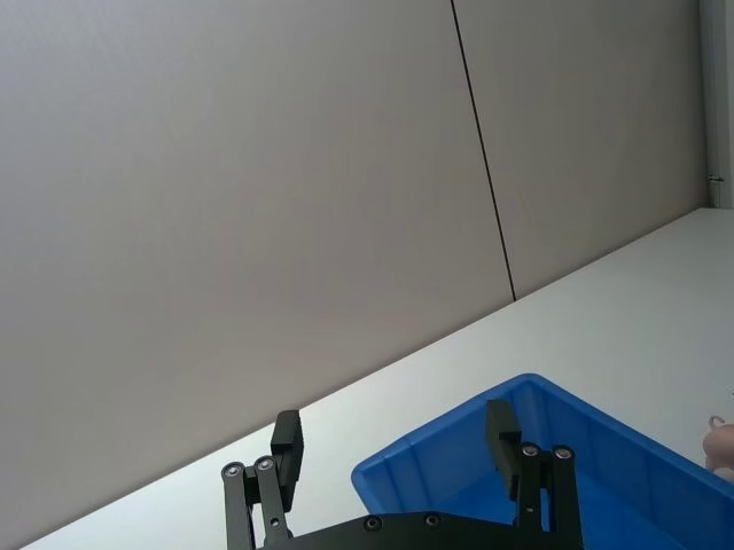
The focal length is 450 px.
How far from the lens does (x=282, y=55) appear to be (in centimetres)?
49.8

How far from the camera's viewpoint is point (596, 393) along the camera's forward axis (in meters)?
0.445

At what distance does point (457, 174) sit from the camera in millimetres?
607

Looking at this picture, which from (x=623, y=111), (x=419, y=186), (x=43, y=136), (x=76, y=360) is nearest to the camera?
(x=43, y=136)

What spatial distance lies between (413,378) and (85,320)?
37.1 centimetres

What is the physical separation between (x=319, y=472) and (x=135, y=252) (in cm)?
29.6

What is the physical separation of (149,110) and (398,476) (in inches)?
16.56

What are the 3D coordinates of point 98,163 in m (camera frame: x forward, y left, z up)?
(0.449, 0.271, 0.105)

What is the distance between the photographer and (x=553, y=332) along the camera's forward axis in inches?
22.31

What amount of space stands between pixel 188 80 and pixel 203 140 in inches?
2.40

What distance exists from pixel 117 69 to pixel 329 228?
0.273 meters

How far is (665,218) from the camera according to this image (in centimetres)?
77.0

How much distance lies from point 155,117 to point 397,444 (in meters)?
0.395

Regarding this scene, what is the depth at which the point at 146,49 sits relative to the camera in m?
0.449

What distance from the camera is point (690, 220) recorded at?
75.5 centimetres

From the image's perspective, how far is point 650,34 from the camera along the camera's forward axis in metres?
0.686

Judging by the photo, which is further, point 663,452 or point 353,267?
point 353,267

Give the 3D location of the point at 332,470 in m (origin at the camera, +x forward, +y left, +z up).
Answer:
(0.449, 0.037, -0.201)

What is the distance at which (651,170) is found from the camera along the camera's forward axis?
739 millimetres

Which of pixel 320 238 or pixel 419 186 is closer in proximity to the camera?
pixel 320 238

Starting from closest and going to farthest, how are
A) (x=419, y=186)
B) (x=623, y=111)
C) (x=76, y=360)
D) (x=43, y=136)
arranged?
1. (x=43, y=136)
2. (x=76, y=360)
3. (x=419, y=186)
4. (x=623, y=111)

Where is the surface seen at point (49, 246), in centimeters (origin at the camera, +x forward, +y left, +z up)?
(44.3, 31.6, 2.1)

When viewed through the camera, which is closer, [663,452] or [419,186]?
[663,452]
